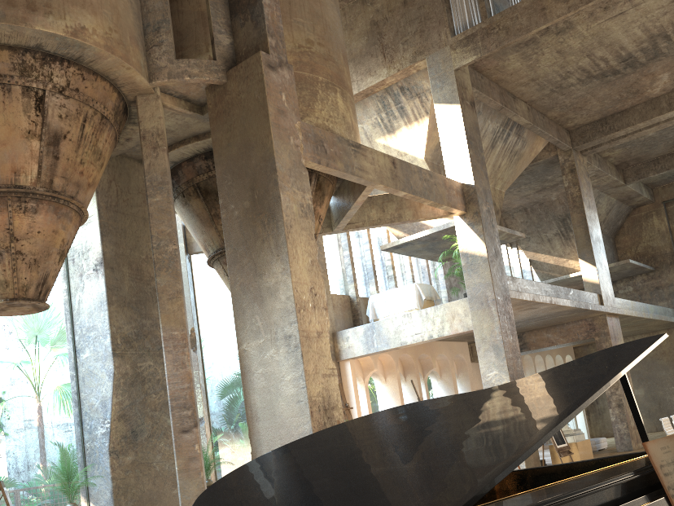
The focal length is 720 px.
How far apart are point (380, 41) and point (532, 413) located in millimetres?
16266

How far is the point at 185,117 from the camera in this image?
10.9m

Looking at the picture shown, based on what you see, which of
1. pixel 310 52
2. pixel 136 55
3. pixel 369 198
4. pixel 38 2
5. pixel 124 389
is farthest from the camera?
pixel 369 198

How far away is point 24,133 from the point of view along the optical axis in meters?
8.58

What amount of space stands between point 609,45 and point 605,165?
26.2 ft

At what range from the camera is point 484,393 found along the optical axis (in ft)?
6.95

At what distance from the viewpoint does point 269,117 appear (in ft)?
30.5

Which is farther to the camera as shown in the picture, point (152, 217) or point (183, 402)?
point (152, 217)

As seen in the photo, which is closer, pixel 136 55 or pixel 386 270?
pixel 136 55

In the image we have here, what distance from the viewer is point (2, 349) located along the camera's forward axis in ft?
143

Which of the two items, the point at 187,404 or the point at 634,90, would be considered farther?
the point at 634,90

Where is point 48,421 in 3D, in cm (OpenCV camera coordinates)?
(-1809, 1051, 4369)

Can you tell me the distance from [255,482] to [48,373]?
47.8 metres

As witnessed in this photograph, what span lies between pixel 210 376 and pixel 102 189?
135ft

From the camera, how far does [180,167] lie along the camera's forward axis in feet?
40.0

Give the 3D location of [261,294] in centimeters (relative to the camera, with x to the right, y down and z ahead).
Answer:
(-95, 53, 905)

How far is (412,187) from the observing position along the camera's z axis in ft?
44.5

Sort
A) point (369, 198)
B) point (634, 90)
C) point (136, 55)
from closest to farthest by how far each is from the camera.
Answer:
point (136, 55) < point (369, 198) < point (634, 90)

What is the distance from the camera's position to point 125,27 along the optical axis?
9.27 meters

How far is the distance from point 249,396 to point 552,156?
15.7m

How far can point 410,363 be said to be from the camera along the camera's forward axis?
19.5 m

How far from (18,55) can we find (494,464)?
8504mm

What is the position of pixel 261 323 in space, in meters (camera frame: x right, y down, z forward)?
(-0.95, 0.89, 9.00)
